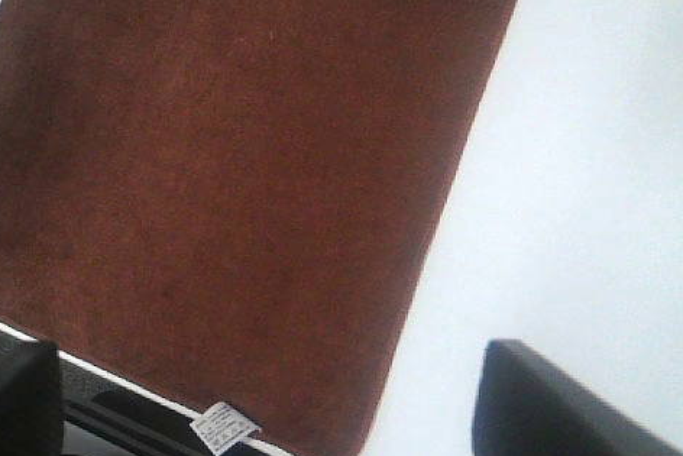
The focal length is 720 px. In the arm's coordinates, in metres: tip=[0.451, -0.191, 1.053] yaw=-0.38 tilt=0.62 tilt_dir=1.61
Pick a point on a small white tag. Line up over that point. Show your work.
Small white tag: at (223, 426)
Spot straight below the gripper: (405, 363)
Offset right in the image ≈ -0.104 m
Offset up in the image ≈ -0.036 m
Image right, in the arm's axes = (cos(yaw), sin(yaw)) = (cos(-0.38), sin(-0.38)) = (0.929, -0.371)
Image up, in the arm's axes = (-sin(yaw), cos(yaw)) = (0.371, 0.929)
Move = offset right * image right + offset up * image up = -0.104 * (0.929, -0.371) + (-0.036) * (0.371, 0.929) = (-0.110, 0.005) m
Target = tip + move = (0.451, -0.191) + (-0.110, 0.005) = (0.341, -0.186) m
Distance to move = sqrt((-0.110)^2 + 0.005^2) = 0.110 m
Lined up before moving (within 0.02 m)? 0.110 >= 0.02, so no
